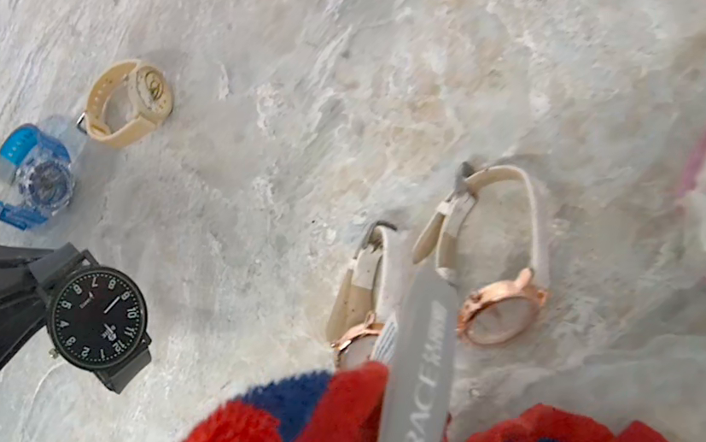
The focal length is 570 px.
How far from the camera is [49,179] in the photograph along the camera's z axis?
1.229ft

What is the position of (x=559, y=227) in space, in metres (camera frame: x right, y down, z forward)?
(0.078, 0.005, 0.249)

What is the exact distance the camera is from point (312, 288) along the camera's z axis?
0.949 ft

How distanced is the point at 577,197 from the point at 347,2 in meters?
0.15

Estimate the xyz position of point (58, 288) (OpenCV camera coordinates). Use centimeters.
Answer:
(-11.6, 2.4, 20.8)

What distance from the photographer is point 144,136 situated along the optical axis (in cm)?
35.8

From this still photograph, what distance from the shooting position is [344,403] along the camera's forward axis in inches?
3.84

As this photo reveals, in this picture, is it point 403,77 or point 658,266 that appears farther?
point 403,77

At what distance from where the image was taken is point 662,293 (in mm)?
228

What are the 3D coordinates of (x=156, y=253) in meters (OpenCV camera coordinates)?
(-0.123, 0.019, 0.341)

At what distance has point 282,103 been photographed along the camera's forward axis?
327 mm

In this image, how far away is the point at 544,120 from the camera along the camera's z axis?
0.863 feet

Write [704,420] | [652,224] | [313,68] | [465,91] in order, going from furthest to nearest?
1. [313,68]
2. [465,91]
3. [652,224]
4. [704,420]

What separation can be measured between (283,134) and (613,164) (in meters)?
0.16

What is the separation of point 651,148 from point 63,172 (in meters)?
0.34

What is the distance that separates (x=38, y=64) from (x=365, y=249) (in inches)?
13.45

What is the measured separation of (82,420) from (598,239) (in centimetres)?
30.2

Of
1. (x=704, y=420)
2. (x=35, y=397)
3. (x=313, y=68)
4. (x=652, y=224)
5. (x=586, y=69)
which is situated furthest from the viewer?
(x=35, y=397)

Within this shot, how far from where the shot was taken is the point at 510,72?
0.28 meters

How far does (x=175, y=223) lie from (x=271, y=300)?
0.09 meters

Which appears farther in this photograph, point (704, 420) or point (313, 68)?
point (313, 68)

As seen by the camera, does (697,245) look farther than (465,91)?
No

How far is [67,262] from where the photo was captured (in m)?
0.23
